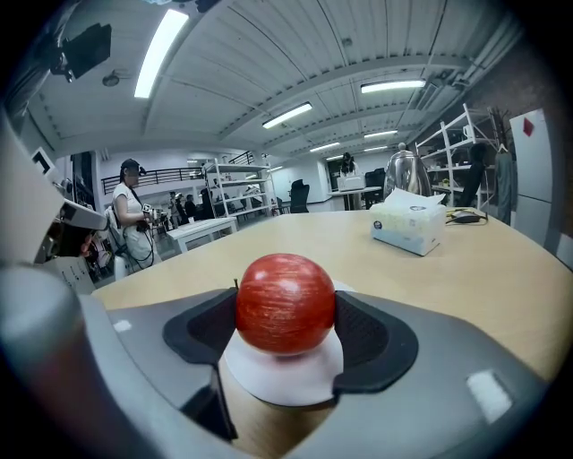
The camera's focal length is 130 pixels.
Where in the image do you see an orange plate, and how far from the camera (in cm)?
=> This image doesn't seem to have an orange plate in it.
